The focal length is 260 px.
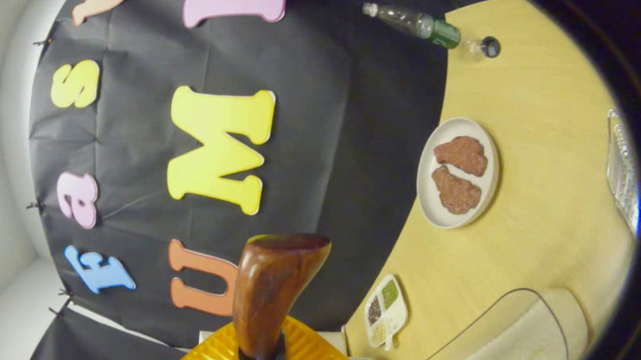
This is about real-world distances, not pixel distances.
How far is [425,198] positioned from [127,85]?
84.4 cm

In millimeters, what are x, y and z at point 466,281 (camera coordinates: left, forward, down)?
(-255, 338, 169)

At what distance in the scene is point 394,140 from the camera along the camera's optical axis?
2.005 feet

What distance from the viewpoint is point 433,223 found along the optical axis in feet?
1.476

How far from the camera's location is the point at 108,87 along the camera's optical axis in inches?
20.76

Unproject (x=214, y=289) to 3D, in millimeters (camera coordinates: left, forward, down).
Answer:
(319, 667, 385)

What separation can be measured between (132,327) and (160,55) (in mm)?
1140

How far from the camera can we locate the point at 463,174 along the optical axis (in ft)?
1.381

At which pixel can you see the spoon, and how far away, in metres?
(270, 285), 0.078 metres

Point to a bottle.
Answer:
(414, 24)

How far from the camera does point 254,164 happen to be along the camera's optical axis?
614mm

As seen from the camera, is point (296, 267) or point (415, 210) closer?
point (296, 267)

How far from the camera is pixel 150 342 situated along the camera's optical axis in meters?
0.627

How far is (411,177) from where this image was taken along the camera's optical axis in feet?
2.091

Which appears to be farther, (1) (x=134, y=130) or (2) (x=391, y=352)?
(1) (x=134, y=130)

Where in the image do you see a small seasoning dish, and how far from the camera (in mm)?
(384, 310), 520 mm

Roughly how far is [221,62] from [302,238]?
61.6 cm

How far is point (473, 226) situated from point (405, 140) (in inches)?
12.30

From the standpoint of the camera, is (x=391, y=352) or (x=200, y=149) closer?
(x=391, y=352)

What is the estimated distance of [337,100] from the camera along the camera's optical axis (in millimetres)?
576
